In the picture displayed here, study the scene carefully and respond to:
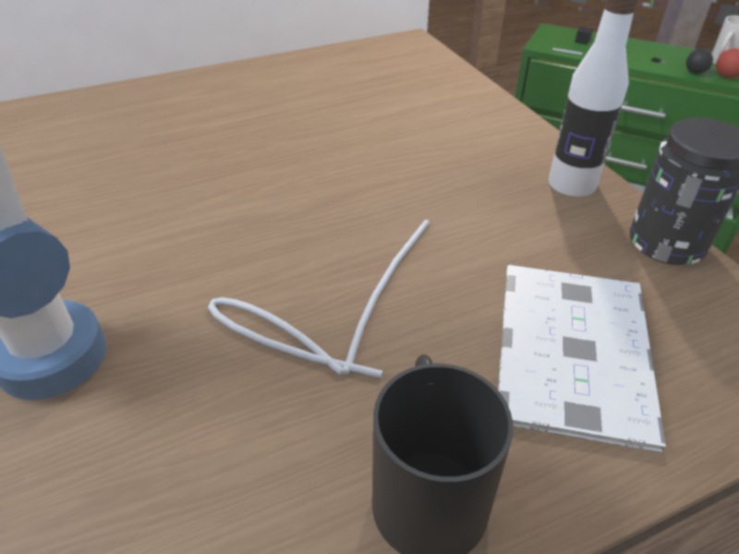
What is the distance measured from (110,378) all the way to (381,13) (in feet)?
2.723

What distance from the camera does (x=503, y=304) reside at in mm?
625

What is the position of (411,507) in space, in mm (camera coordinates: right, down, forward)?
(26, 145, 389)

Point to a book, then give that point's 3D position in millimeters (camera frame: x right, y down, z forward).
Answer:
(578, 358), at (190, 74, 562)

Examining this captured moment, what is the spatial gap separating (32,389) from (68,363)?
3.6 centimetres

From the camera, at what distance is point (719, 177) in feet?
1.927

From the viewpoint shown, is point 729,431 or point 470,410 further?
point 729,431

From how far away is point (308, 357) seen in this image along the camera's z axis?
1.858 ft

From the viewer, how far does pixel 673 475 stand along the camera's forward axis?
0.486m

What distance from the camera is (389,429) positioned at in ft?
1.463

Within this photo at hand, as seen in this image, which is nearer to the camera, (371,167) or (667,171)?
(667,171)

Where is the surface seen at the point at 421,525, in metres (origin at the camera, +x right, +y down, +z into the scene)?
(0.034, 0.161, 0.400)

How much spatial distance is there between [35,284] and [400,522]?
325 millimetres

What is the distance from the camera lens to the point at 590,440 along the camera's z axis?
509mm

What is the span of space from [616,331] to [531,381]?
10.9 centimetres

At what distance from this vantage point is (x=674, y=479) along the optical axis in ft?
1.588

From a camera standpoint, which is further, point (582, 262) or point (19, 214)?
point (582, 262)

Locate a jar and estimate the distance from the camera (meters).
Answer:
(688, 191), 0.606 meters

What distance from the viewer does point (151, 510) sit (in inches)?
18.26
